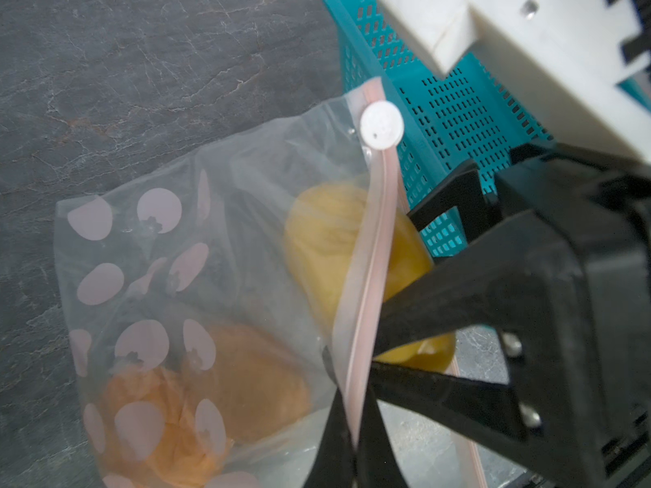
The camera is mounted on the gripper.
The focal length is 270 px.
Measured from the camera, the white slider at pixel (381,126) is 97 mm away.
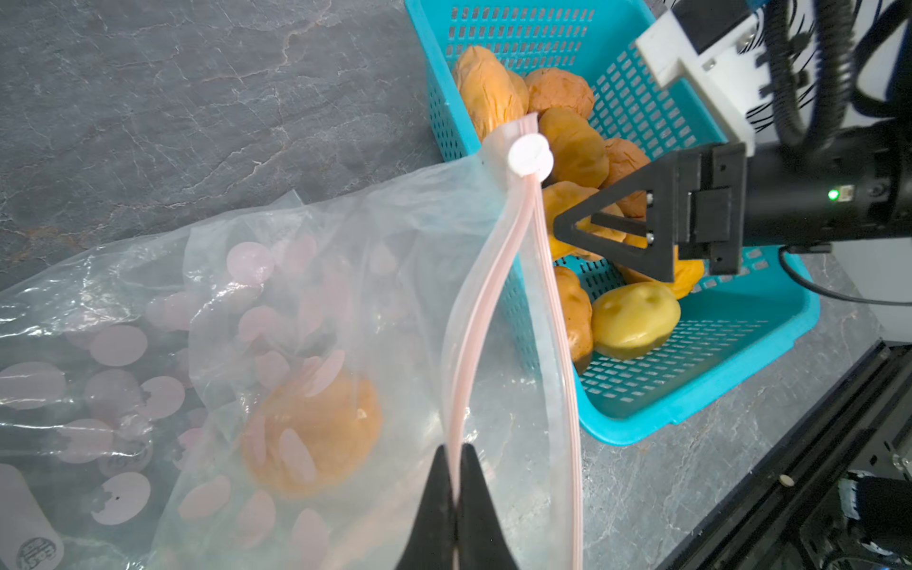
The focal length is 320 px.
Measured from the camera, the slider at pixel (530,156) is 124 mm away.
